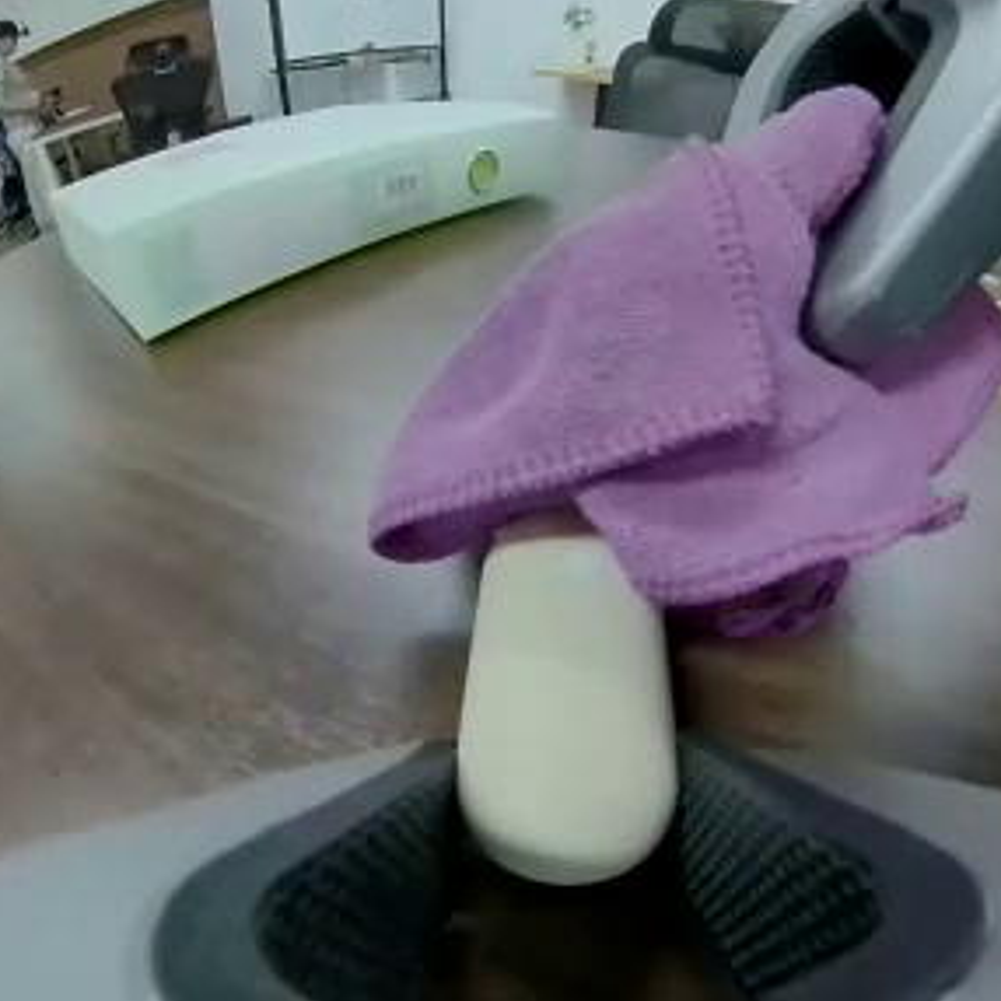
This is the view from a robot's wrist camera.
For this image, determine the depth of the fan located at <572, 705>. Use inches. 3.5 inches
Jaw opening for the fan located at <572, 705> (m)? 0.040 meters
